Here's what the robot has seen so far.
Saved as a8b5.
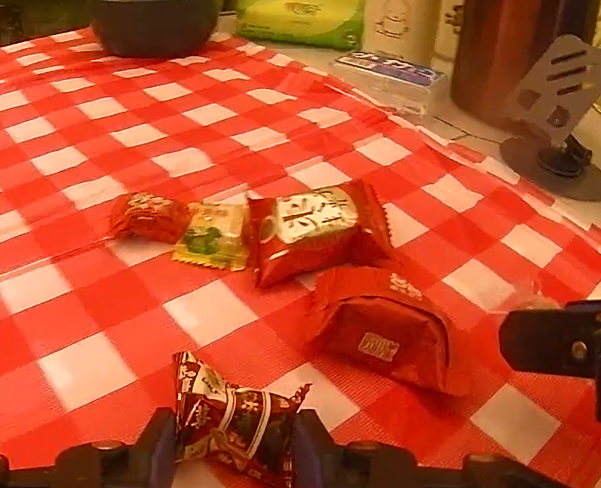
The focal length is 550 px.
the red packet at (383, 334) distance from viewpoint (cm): 19.5
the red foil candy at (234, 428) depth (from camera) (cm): 14.4
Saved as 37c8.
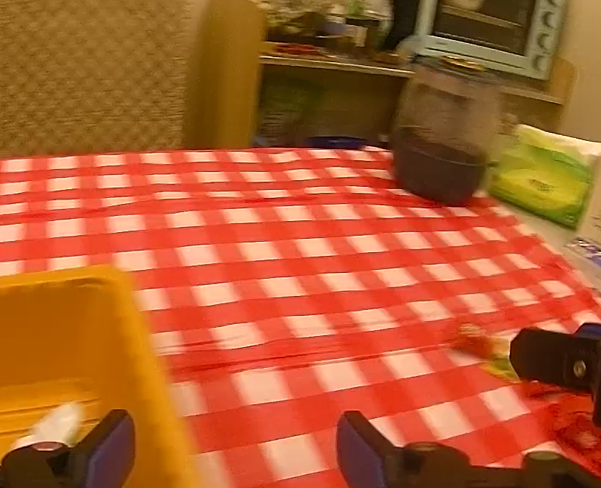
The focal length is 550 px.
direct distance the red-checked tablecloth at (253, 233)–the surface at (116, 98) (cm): 79.4
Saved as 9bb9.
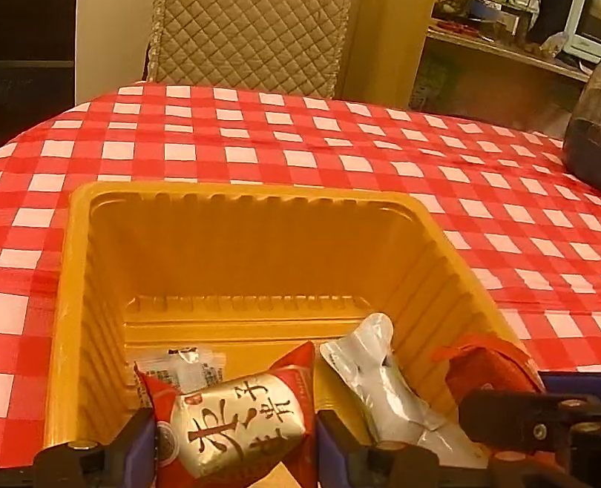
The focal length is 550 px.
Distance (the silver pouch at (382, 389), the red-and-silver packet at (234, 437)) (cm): 15.4
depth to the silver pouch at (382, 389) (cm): 27.4
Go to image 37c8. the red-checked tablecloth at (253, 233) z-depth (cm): 51.8
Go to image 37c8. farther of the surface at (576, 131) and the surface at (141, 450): surface at (576, 131)
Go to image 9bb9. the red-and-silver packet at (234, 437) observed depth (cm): 13.4
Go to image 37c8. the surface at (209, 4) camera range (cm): 132.8
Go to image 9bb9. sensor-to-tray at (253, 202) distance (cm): 32.5
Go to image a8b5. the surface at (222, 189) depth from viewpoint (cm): 29.4
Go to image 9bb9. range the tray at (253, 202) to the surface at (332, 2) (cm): 100.9
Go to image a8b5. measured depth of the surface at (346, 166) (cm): 32.9
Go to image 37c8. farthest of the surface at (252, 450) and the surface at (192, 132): surface at (192, 132)
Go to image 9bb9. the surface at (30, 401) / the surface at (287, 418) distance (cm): 17.2
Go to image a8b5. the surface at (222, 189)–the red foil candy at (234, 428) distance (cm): 17.2
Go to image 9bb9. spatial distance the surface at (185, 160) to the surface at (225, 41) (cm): 78.6
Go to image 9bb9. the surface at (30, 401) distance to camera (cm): 24.6
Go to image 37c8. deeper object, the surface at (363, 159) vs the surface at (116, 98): surface at (116, 98)
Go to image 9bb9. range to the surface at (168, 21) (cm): 111.0
